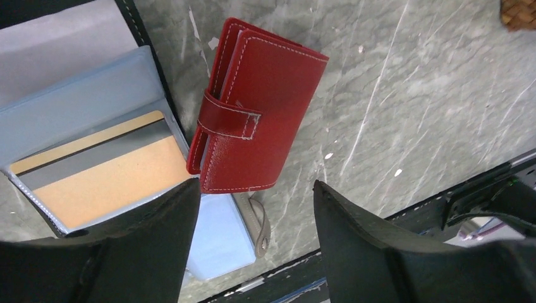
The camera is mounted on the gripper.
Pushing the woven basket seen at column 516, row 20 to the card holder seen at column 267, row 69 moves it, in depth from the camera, closer
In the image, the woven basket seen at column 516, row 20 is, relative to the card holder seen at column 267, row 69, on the right.
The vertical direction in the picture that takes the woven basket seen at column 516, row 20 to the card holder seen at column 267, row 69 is down.
